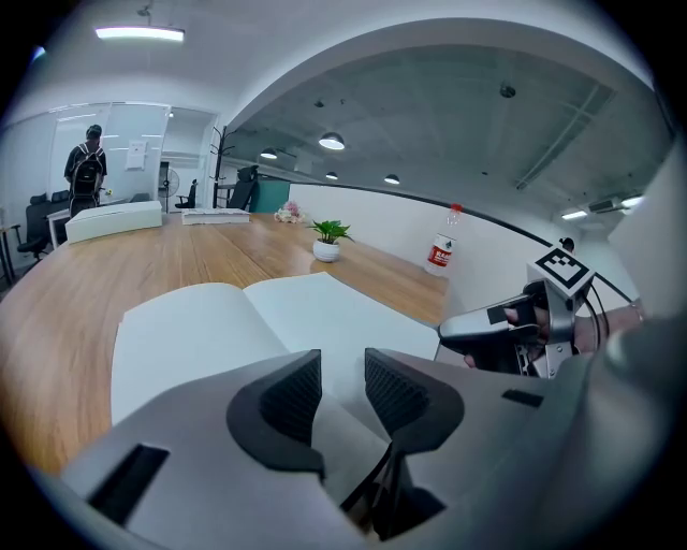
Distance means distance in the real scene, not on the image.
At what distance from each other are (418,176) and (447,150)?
1085 millimetres

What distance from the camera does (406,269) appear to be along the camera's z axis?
45.2 cm

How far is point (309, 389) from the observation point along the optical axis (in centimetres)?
9.0

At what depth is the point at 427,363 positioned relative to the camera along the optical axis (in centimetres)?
8.1

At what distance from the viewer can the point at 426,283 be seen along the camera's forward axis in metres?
0.381

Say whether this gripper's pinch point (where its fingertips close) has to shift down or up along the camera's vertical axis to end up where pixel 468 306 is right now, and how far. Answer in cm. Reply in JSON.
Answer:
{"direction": "down", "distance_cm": 6.6}

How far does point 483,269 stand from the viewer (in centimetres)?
40.9

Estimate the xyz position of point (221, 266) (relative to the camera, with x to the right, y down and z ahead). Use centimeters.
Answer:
(-19.5, -0.6, 22.9)

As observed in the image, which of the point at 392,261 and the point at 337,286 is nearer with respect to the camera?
the point at 337,286

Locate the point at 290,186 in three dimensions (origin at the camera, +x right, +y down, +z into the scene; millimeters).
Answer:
(-316, -524, 915)

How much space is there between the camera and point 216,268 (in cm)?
22.1

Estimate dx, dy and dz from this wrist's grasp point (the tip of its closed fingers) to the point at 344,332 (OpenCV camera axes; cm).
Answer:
(-0.5, 0.8, 4.5)

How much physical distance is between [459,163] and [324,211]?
189.05 inches

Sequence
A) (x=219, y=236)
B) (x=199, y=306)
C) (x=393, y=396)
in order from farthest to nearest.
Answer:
(x=219, y=236) → (x=199, y=306) → (x=393, y=396)

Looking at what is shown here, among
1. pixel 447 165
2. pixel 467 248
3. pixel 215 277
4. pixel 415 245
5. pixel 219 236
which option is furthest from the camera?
pixel 447 165

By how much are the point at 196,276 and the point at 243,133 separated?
5.504 m

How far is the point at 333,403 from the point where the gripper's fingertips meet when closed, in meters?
0.051

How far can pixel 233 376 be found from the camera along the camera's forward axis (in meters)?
0.065

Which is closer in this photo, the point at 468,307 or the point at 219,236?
the point at 219,236

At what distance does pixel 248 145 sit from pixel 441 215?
5.641m

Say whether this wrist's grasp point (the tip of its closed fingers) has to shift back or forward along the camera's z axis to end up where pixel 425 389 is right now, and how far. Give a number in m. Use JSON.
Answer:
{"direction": "back", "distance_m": 0.053}

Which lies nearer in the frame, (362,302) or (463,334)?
(463,334)

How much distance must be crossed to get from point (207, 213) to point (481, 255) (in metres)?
0.906

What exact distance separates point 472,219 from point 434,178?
4720 mm

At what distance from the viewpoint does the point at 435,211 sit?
18.38 inches

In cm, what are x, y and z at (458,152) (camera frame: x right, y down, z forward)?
(304.0, -308.2, 308.4)

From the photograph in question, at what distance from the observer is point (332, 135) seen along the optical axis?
2568 millimetres
